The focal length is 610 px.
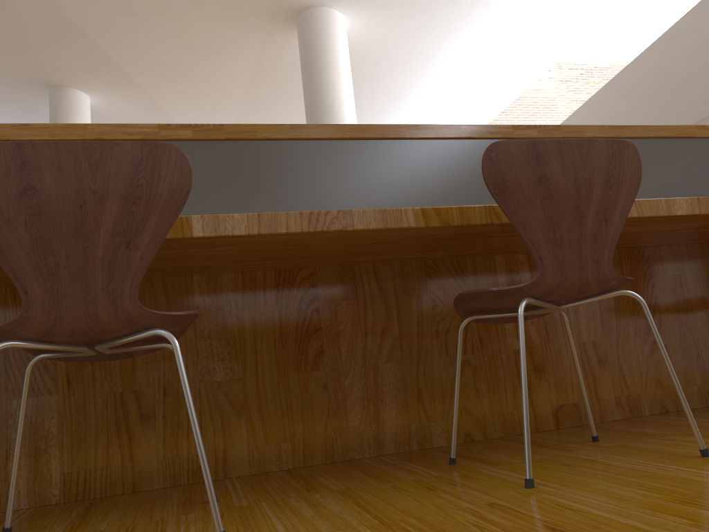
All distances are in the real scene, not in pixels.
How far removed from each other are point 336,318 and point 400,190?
48 centimetres

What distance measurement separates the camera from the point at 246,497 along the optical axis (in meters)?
1.36

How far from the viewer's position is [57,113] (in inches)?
267

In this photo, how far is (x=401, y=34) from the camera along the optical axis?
18.3 ft

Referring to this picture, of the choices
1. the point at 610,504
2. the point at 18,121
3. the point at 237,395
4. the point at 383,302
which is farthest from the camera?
the point at 18,121

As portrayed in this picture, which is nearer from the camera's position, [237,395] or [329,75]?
[237,395]

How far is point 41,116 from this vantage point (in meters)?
7.79

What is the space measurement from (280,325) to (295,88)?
17.4 feet

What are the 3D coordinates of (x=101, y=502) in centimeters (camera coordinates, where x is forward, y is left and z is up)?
(148, 61, -57)

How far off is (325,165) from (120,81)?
5.50 m

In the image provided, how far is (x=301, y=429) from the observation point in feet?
5.62

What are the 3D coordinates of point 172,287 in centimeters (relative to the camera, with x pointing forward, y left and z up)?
(170, 50, -6)

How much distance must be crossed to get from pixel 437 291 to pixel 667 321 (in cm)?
84

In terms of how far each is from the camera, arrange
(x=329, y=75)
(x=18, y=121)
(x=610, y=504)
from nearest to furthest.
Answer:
(x=610, y=504) → (x=329, y=75) → (x=18, y=121)

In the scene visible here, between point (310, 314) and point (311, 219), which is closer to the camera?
point (311, 219)

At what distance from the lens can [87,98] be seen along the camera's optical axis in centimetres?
700

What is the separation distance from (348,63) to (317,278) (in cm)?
385

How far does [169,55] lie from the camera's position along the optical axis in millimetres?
6003

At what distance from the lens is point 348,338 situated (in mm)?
1795

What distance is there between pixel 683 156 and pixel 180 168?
1965 millimetres

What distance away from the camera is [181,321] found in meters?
1.14

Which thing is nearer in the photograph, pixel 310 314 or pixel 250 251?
pixel 250 251

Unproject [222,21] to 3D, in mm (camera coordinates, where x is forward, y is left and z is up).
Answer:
(5412, 1163, 2157)
